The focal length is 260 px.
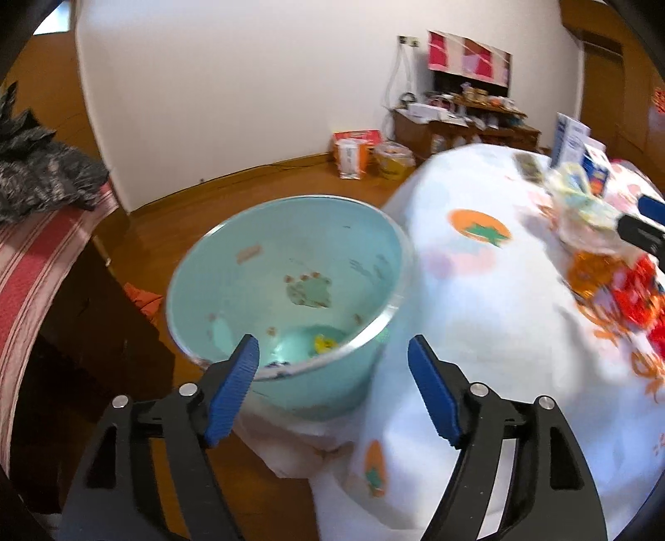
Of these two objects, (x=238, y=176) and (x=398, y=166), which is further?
(x=238, y=176)

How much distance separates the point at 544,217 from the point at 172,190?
7.538 ft

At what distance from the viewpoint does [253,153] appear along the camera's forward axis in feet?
5.808

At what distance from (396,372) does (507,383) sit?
78mm

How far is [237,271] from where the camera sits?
0.306m

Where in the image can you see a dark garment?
(42, 183)

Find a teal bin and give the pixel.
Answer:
(291,258)

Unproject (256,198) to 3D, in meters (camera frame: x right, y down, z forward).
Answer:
(-0.512, -0.505, 1.612)

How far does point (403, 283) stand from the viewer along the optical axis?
178mm

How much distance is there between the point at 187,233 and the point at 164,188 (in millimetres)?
745

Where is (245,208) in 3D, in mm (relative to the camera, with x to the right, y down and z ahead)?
(-560, -415, 1533)

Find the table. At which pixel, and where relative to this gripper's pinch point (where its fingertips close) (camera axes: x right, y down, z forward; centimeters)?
(478, 312), offset (9.7, -0.9, 1.9)

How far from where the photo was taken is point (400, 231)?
22.3cm

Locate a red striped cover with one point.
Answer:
(25, 271)

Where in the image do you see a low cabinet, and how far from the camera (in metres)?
[466,125], 1.433 metres

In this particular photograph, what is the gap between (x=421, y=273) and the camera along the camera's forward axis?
0.641 ft

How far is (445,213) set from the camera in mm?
228

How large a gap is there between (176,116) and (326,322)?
6.338 ft

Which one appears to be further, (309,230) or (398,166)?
(398,166)

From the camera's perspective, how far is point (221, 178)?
1800 millimetres

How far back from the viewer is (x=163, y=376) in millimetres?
673

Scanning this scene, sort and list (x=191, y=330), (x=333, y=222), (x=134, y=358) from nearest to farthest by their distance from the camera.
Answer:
(x=191, y=330), (x=333, y=222), (x=134, y=358)
